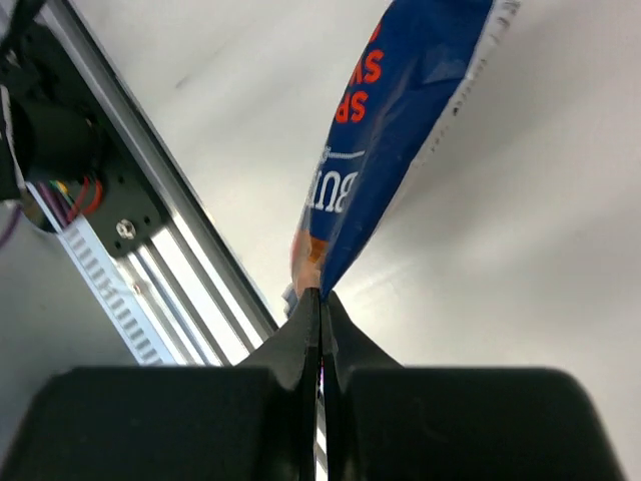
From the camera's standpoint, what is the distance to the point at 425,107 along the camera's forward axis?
12.8 cm

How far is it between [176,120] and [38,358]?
299 millimetres

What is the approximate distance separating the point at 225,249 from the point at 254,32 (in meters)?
0.167

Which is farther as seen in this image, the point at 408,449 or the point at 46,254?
the point at 46,254

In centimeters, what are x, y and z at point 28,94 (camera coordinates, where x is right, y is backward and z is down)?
(-25.1, -32.9, -12.7)

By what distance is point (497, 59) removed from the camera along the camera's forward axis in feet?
0.791

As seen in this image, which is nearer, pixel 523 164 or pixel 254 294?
pixel 523 164

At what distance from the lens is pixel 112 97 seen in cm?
32.0

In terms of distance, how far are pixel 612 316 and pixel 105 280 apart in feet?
1.321

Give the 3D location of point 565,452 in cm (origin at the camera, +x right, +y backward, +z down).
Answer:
(1.8, -2.9, 1.6)

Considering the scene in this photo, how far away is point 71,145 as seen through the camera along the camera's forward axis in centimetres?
29.2

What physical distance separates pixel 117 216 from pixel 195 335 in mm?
121

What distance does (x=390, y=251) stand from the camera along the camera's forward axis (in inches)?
11.12

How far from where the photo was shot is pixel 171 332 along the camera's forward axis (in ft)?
1.146

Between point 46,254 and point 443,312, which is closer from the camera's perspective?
point 443,312

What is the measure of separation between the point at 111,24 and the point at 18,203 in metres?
0.192

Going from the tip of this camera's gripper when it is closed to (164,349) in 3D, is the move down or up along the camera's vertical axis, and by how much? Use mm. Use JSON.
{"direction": "down", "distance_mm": 76}

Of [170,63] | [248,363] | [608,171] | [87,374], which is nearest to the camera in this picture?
[87,374]

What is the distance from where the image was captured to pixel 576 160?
0.785ft

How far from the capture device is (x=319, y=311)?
122 mm

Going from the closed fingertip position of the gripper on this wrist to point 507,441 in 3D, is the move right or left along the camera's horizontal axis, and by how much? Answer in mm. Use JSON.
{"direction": "right", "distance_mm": 16}

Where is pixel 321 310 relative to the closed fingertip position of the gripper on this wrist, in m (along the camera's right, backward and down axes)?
(0.001, 0.026, 0.001)

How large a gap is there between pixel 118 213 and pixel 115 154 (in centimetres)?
4.9

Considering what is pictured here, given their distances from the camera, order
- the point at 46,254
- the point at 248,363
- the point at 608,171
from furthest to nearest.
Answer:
the point at 46,254 → the point at 608,171 → the point at 248,363

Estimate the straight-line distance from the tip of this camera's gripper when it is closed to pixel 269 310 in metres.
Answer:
0.177

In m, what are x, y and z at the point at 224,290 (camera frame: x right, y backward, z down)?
(-0.083, -0.326, 0.038)

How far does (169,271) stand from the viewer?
1.112ft
